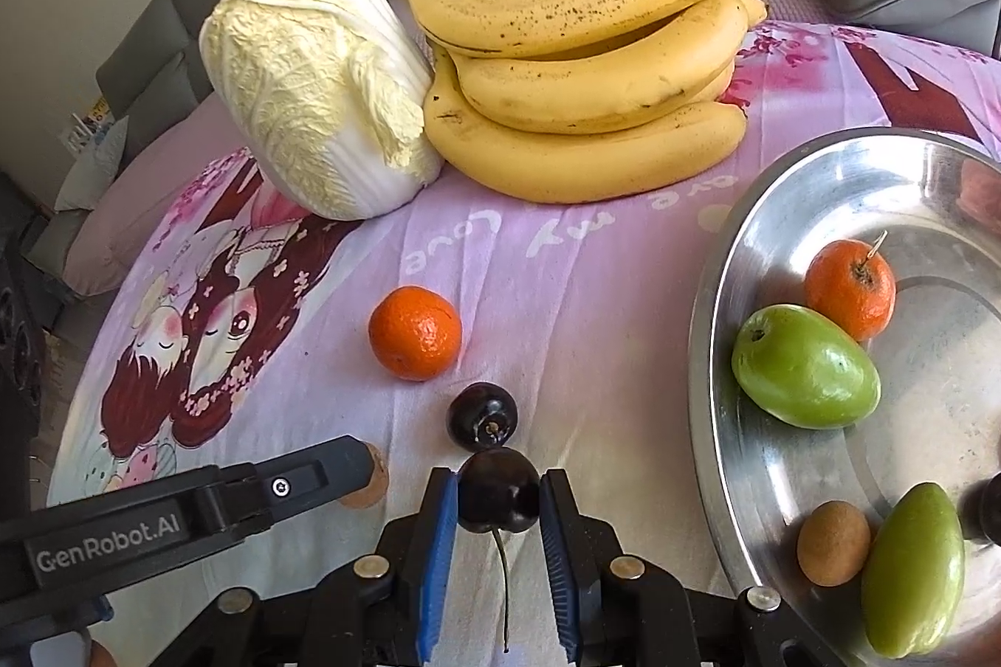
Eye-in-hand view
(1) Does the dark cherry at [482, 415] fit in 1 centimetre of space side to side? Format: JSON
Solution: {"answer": false}
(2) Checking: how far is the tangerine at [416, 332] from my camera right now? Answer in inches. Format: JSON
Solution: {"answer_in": 6.9}
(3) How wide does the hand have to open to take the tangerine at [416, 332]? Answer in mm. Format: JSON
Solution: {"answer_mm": 38}
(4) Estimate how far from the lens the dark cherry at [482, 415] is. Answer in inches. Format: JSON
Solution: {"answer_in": 6.4}
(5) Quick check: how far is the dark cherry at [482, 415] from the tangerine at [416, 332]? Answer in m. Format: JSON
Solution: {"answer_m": 0.042}
